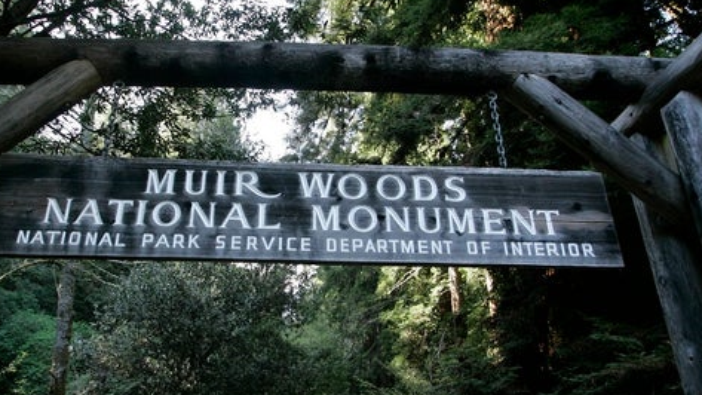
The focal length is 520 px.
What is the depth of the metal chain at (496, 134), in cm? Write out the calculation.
Opposite edges: (491, 92), (504, 168)
Actual size ≈ 39.4 cm
Apparent size = √((504 − 491)² + (168 − 92)²) = 77 px
Distance = focal length × actual size ÷ apparent size = 520 × 39.4 ÷ 77 = 266.1 cm
